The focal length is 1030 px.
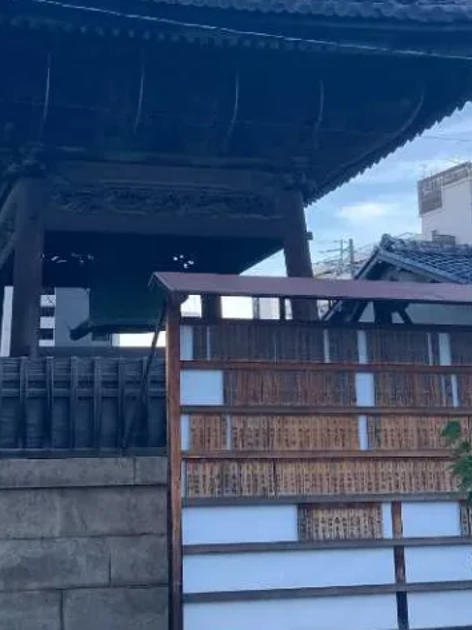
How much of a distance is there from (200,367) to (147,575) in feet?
8.00

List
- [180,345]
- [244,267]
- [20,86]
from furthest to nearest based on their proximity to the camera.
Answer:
[244,267]
[20,86]
[180,345]

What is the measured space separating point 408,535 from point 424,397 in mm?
1287

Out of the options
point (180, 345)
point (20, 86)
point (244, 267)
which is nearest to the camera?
point (180, 345)

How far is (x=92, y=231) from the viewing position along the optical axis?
11.9 meters

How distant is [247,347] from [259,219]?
11.3ft

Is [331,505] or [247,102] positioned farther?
[247,102]

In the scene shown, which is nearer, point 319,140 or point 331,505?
point 331,505

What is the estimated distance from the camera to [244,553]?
29.9 ft

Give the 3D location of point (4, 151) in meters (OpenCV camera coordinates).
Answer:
(-2.70, -1.90, 11.75)

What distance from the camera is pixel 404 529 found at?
974cm

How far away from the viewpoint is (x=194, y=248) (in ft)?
48.2

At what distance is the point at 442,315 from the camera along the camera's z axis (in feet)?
57.7

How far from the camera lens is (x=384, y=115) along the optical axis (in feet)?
42.0

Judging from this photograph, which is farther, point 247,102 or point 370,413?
point 247,102

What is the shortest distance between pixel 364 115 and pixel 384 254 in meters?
8.63

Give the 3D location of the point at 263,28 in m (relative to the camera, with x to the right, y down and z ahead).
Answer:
(0.30, -3.08, 10.85)

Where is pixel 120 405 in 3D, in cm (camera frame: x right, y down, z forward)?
(-120, 92, 1078)

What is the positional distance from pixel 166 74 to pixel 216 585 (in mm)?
5638

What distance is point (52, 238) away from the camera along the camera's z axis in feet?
46.6

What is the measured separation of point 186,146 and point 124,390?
10.7 ft

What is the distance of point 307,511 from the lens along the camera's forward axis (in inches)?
372

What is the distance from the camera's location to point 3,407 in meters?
10.4
